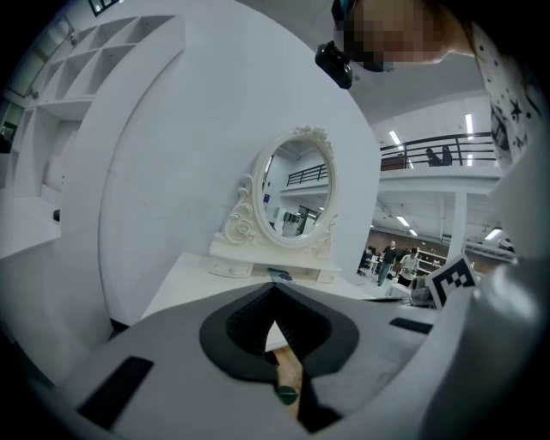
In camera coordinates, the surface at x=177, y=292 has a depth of 11 in.
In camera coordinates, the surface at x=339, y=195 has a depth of 31 in.
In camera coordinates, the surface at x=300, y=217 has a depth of 29 in.
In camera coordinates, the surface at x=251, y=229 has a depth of 23 in.
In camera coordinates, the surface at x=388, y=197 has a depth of 115 in.
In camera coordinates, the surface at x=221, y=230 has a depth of 23 in.
